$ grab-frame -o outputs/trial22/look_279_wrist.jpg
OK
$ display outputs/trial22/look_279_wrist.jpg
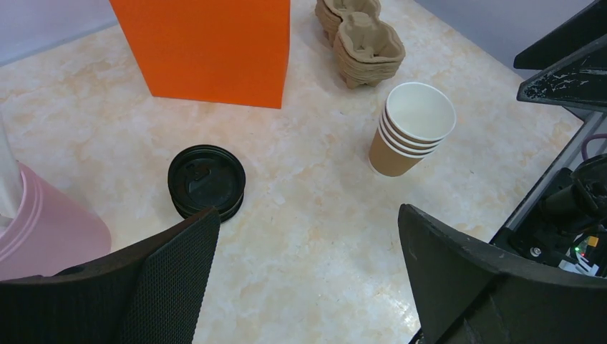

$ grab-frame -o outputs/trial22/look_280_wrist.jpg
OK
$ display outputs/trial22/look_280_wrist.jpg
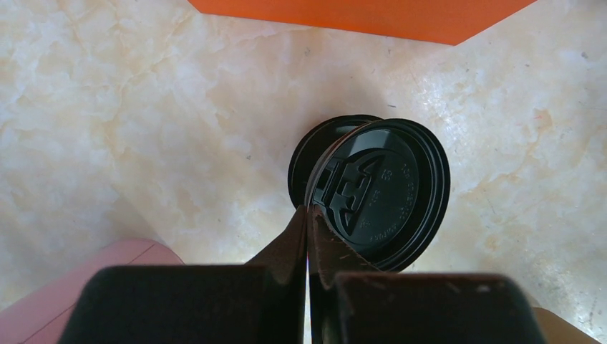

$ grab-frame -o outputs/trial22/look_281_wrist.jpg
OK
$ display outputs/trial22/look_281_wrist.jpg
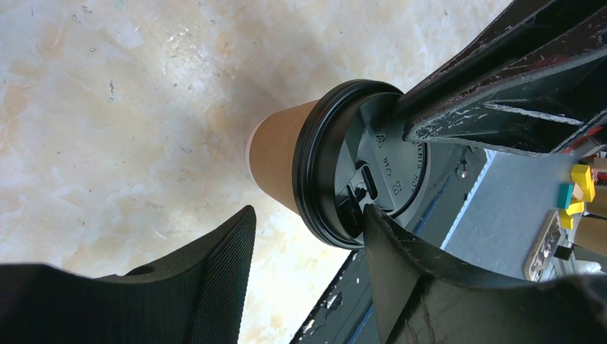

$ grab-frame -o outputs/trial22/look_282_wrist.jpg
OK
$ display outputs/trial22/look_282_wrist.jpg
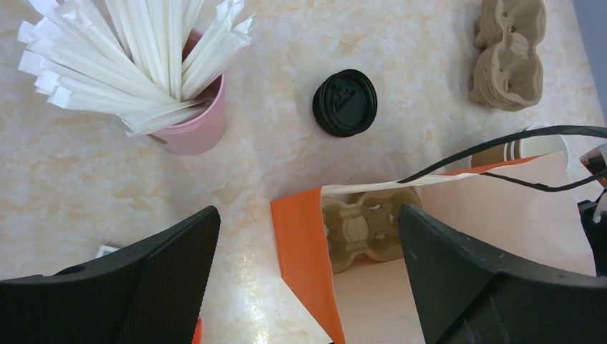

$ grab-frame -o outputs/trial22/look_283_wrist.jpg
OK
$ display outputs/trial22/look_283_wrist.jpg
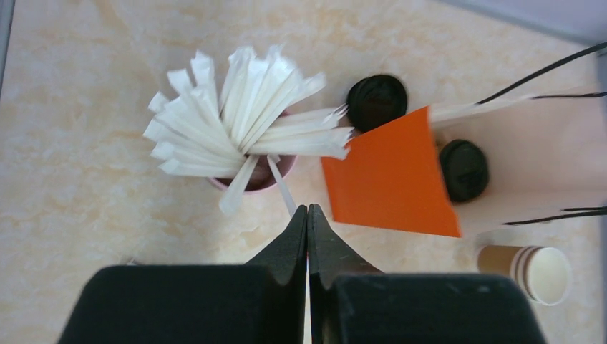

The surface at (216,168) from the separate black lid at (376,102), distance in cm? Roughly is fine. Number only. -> 29
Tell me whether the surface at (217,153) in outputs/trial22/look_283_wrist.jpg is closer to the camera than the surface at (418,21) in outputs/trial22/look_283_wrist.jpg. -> yes
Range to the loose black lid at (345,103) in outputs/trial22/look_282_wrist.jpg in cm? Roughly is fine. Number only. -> 45
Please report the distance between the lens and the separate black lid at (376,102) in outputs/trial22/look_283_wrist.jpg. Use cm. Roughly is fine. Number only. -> 49
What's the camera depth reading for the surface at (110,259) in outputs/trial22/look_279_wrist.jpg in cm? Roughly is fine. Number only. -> 8
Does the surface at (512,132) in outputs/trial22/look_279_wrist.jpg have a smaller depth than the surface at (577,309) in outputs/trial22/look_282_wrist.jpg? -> no
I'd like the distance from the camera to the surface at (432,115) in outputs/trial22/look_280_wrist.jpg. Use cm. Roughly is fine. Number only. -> 26
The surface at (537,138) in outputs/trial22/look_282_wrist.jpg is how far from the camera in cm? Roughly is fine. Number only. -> 44
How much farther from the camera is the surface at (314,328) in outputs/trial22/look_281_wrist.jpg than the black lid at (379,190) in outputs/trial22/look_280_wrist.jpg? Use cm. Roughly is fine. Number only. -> 10
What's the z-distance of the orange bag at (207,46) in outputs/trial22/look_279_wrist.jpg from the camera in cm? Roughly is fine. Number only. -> 41
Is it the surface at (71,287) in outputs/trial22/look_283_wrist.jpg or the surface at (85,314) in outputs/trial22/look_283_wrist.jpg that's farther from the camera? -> surface at (71,287) in outputs/trial22/look_283_wrist.jpg
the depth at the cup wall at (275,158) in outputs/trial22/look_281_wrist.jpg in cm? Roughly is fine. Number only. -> 16
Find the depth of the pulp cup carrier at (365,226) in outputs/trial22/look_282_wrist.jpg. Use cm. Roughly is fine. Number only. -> 46
